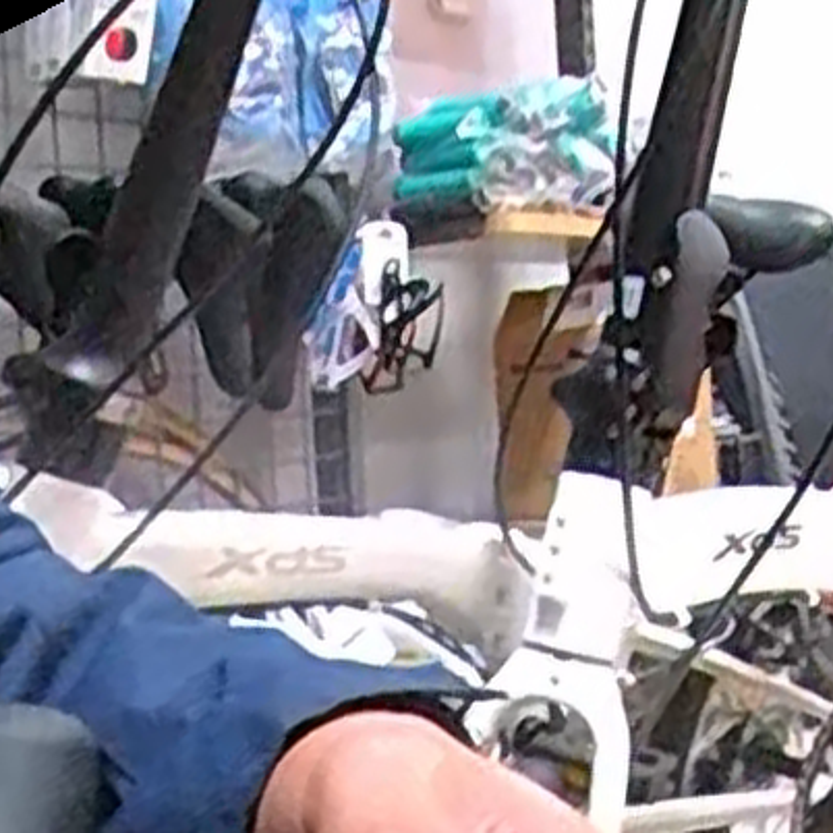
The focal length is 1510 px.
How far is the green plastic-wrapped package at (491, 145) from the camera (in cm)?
182.6
